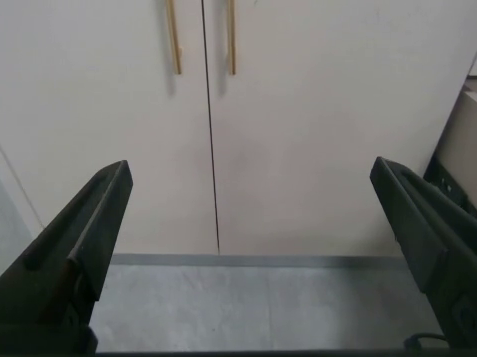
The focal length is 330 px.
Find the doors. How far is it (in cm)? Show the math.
Position in the image: (310, 120)
Endpoints: (213, 128), (443, 128)
Size in pixels = 443 - 213 = 230 px
True size ≈ 38.9 cm
Distance from the camera = focal length × true size / size in pixels = 330 × 38.9 / 230 = 55.8 cm
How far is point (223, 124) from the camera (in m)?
0.55
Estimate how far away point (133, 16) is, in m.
0.45
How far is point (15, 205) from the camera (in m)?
0.69
